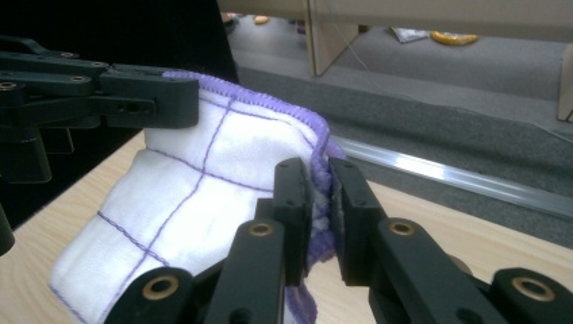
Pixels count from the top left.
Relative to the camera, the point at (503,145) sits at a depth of 116.2 centimetres.
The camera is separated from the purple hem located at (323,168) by 9.8 centimetres.
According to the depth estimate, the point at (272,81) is 176.6 centimetres from the camera.
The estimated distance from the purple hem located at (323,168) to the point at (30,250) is 50.2 centimetres.
